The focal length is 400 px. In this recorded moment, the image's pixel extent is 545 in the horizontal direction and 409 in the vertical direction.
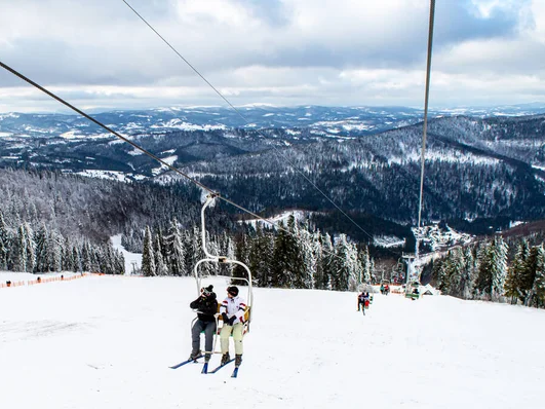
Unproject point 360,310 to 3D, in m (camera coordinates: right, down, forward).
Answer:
(6.00, 7.24, 27.06)

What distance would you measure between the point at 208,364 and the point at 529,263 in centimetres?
5548

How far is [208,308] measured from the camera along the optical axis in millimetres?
10945

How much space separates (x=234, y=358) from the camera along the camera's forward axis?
11.7m

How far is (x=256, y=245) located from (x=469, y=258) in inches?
1729

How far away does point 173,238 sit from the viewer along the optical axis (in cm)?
7994

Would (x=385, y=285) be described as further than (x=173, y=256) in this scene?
No

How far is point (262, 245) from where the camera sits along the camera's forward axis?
192 ft

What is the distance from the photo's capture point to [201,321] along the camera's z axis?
36.2ft

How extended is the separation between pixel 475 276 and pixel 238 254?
46.5 meters

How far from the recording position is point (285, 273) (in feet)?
168

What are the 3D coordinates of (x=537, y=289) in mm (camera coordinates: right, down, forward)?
(34678, 11118, 51592)

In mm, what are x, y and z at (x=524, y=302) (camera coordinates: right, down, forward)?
(39026, 15185, 60935)

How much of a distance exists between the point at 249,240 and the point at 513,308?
4238 cm

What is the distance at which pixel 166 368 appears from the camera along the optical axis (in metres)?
10.5

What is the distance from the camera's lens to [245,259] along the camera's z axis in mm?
64542

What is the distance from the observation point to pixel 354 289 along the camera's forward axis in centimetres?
6895

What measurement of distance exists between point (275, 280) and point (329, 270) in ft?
48.3

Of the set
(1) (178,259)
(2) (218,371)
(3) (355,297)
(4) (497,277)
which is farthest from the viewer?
(1) (178,259)

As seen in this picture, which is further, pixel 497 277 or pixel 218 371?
pixel 497 277

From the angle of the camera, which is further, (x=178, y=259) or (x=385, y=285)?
(x=178, y=259)

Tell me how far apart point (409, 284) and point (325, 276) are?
1240 inches

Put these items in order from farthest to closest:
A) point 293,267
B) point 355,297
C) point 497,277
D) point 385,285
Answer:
point 497,277, point 293,267, point 385,285, point 355,297
